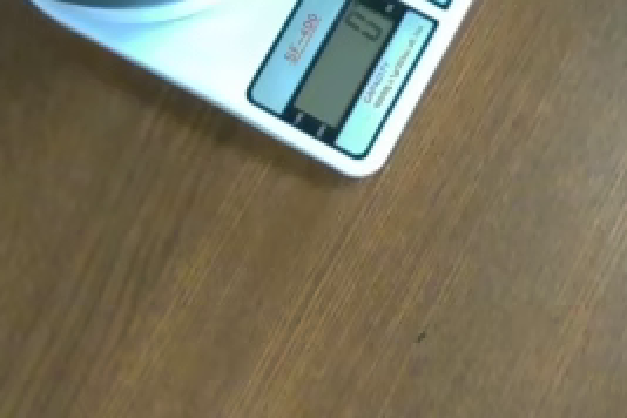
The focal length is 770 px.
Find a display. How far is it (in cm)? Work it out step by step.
Pixel: (358, 38)
Edge pixels: (314, 116), (374, 9)
Size in pixels = √((374 − 314)² + (116 − 9)²) = 123 px
Physical size ≈ 5.2 cm
Distance from the camera = focal length × physical size ÷ size in pixels = 770 × 5.2 ÷ 123 = 32.6 cm
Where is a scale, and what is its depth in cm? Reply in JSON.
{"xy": [306, 45], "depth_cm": 31.5}
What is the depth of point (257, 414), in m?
0.312
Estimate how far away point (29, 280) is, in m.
0.326
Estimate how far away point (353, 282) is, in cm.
31.9
